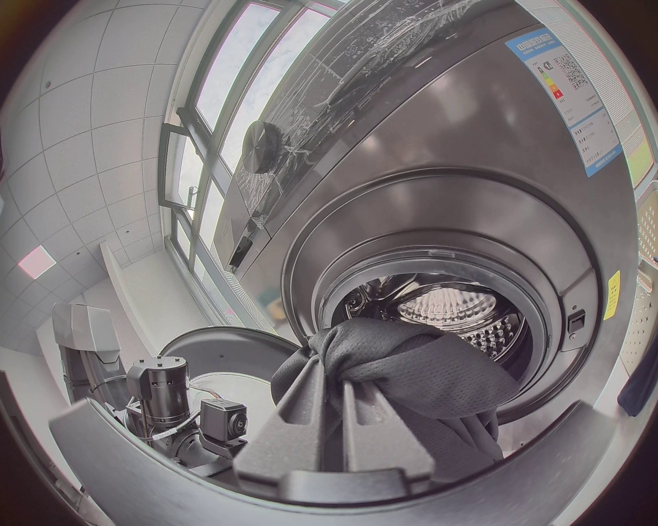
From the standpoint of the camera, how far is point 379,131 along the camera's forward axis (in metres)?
0.113

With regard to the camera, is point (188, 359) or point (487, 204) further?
point (188, 359)

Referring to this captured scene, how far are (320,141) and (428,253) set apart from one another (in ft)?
0.444

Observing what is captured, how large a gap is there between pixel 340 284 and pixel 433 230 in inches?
4.74

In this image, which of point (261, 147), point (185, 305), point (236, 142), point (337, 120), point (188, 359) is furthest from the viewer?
point (185, 305)

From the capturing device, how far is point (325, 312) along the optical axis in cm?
25.4

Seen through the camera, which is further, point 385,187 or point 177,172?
point 177,172

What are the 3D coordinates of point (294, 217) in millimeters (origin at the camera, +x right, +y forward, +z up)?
(-39, 197, 51)

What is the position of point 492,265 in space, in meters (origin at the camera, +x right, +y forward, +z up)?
(0.135, 0.115, -0.003)

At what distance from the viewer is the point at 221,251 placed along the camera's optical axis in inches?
13.40

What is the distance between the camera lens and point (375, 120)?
4.32 inches

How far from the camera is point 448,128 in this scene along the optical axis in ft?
0.291

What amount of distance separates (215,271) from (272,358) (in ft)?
8.660

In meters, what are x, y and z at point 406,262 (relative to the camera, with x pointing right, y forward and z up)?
(0.071, 0.155, 0.000)

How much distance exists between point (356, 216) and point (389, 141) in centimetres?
7.3

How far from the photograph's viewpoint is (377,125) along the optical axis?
0.111m

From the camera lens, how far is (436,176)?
0.112 m

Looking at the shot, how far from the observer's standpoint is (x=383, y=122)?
108mm

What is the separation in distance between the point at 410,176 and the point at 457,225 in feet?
0.180

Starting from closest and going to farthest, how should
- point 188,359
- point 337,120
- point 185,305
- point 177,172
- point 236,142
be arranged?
point 337,120 < point 188,359 < point 236,142 < point 177,172 < point 185,305

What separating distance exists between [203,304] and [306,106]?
409.7 cm

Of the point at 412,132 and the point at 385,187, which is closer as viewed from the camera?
the point at 412,132

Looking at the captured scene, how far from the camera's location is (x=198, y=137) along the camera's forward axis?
127.1 centimetres
